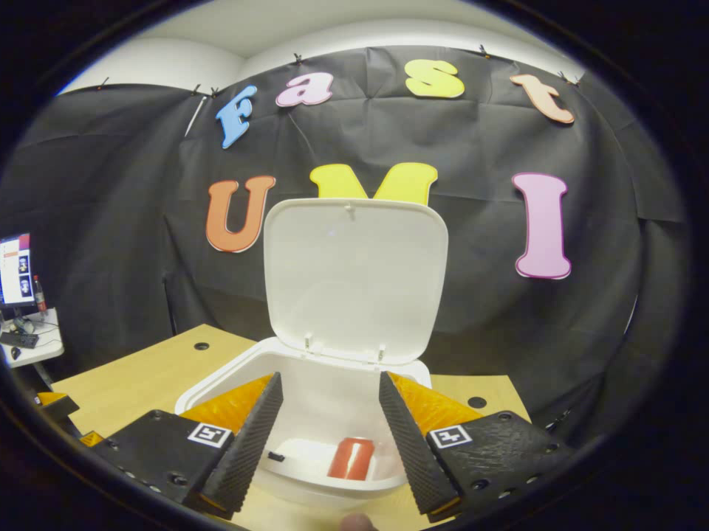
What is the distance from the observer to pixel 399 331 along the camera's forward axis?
24.7 centimetres

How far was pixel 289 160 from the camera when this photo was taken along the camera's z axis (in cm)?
67.6

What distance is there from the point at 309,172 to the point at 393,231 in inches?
21.44

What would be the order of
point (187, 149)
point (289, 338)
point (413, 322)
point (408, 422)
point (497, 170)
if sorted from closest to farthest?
point (408, 422), point (413, 322), point (289, 338), point (497, 170), point (187, 149)

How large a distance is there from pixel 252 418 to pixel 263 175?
80.7 centimetres

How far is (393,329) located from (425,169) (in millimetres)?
500

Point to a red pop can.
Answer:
[351, 458]

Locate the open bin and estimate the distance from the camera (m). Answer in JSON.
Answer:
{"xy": [214, 383], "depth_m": 0.180}

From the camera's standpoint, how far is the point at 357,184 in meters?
0.617

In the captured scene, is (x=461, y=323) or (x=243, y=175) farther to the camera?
(x=243, y=175)

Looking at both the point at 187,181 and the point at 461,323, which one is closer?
the point at 461,323

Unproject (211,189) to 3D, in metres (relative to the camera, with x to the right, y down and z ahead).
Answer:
(-0.563, -0.353, 0.775)

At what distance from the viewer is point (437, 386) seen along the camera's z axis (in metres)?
0.566

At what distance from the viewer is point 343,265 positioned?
0.244 m

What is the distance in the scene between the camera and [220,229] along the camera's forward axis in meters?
0.765

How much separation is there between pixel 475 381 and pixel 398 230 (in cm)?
64.5

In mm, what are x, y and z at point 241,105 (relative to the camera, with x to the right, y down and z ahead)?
(-477, -817, 717)

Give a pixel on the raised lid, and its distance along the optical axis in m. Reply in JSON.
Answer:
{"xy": [354, 280], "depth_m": 0.245}

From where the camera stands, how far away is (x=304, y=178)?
0.664 m

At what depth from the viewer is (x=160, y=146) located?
694 millimetres
